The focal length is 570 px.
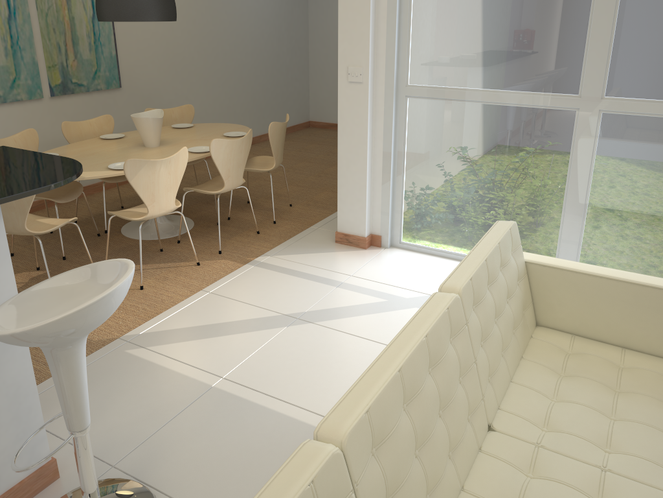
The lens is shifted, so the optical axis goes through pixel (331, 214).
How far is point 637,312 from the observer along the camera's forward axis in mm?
2333

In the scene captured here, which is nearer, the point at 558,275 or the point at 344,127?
the point at 558,275

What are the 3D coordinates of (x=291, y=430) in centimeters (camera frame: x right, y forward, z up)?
(-18, 257, -96)

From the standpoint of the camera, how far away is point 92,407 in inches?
107

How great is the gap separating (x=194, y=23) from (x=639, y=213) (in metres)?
5.30

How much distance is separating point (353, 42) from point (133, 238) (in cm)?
240

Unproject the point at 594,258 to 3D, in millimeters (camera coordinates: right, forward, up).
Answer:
(1762, 3848, -290)

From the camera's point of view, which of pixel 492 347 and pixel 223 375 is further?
pixel 223 375

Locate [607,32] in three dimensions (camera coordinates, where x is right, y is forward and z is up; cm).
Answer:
(165, 342, 109)

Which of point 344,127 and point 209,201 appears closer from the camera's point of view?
point 344,127

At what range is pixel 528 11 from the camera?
11.9 ft

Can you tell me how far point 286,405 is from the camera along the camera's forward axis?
8.96 feet

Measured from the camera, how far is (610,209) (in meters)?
3.70

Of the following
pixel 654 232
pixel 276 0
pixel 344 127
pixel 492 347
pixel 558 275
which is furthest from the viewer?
pixel 276 0

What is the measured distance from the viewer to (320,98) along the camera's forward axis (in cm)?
921

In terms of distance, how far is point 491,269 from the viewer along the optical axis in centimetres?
212

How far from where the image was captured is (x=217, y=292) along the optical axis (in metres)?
3.84

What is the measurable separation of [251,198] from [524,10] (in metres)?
3.18

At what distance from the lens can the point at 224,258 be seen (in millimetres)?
4389

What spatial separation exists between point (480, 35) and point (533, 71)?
421 millimetres

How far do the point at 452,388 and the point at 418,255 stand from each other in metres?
2.76

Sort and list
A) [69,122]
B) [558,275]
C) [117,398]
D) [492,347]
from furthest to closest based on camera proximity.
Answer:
[69,122] > [117,398] > [558,275] > [492,347]

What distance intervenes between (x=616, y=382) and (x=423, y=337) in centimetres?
108
